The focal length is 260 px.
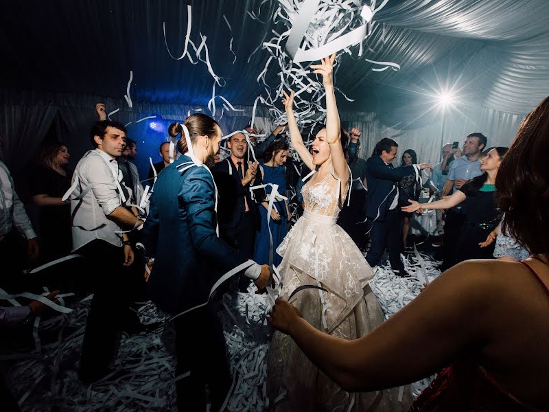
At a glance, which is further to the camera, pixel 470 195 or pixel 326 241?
pixel 470 195

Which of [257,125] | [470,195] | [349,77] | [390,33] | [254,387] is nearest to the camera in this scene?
[254,387]

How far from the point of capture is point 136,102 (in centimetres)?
792

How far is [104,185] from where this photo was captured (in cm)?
231

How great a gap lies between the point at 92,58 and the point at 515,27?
7.06 metres

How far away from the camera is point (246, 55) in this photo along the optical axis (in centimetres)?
474

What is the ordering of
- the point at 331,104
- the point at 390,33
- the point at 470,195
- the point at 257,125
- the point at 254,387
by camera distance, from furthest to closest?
1. the point at 257,125
2. the point at 390,33
3. the point at 470,195
4. the point at 254,387
5. the point at 331,104

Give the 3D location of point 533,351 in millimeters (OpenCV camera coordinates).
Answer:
(592, 333, 582)

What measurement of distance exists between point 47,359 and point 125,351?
2.22 ft

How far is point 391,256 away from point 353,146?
2.25 metres

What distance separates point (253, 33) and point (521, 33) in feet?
14.4

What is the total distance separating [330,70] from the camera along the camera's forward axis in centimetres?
174

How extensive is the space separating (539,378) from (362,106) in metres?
10.1

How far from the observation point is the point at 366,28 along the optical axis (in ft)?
4.86

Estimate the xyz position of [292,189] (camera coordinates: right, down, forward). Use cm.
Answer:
(38, -33, 532)

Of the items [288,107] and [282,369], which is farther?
[288,107]

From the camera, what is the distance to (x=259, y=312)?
329 cm

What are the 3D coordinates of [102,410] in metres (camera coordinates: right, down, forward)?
(-1.35, 1.61, 2.06)

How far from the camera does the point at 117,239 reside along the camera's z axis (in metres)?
2.53

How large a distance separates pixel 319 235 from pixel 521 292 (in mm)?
1702

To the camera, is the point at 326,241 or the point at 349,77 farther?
the point at 349,77

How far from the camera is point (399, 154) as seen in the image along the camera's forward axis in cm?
1043

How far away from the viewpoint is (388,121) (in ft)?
33.5
